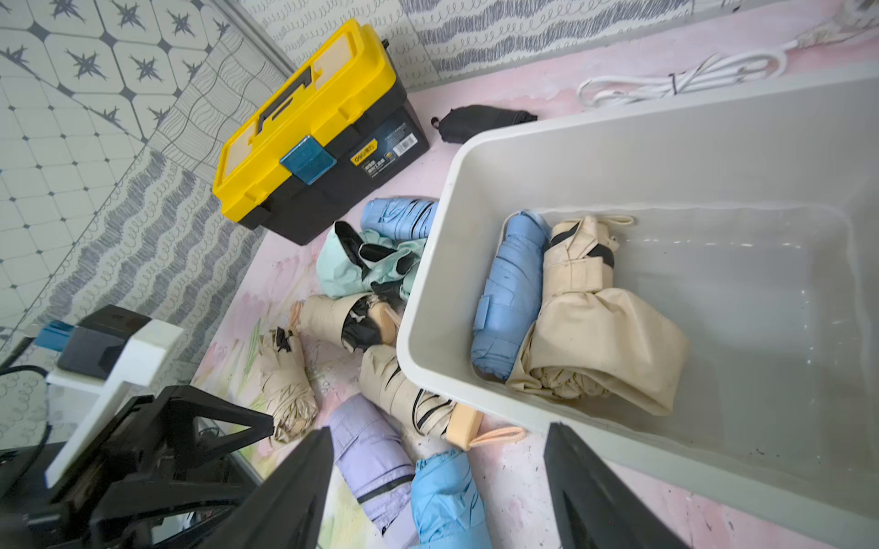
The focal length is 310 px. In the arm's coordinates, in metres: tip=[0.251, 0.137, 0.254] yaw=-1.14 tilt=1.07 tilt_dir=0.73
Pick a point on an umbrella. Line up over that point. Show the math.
Umbrella: at (447, 502)
Spot straight below the gripper: (562, 457)
Offset right in the image: about -0.092 m
Offset up in the image: about -0.032 m
Image right, in the arm's axes = (cos(yaw), sin(yaw)) = (cos(-1.14), sin(-1.14)) = (0.418, -0.909)
Image up, in the arm's axes = (-sin(yaw), cos(yaw)) = (0.909, 0.418)
Move = offset right * image right + offset up * image up = -0.092 * (0.418, -0.909) + (-0.032) * (0.909, 0.418) = (-0.068, 0.070) m
Target = tip + move = (0.251, 0.137) + (-0.068, 0.070) = (0.183, 0.207) m
Distance to move = sqrt((-0.068)^2 + 0.070^2) = 0.098 m
Lined up before moving (within 0.02 m)? 0.098 >= 0.02, so no
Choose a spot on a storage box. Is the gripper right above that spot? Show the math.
Storage box: at (743, 170)
Spot straight below the gripper: (562, 457)
Offset right in the image: about 0.172 m
Offset up in the image: about 0.169 m
Image right, in the arm's axes = (cos(yaw), sin(yaw)) = (cos(-1.14), sin(-1.14)) = (0.418, -0.909)
Image up, in the arm's axes = (-sin(yaw), cos(yaw)) = (0.909, 0.418)
Move = offset right * image right + offset up * image up = 0.172 * (0.418, -0.909) + 0.169 * (0.909, 0.418) = (0.226, -0.086) m
Target = tip + move = (0.251, 0.137) + (0.226, -0.086) = (0.477, 0.051) m
Distance to move = sqrt(0.226^2 + (-0.086)^2) = 0.242 m
Lined up (within 0.02 m)? 0.242 >= 0.02, so no
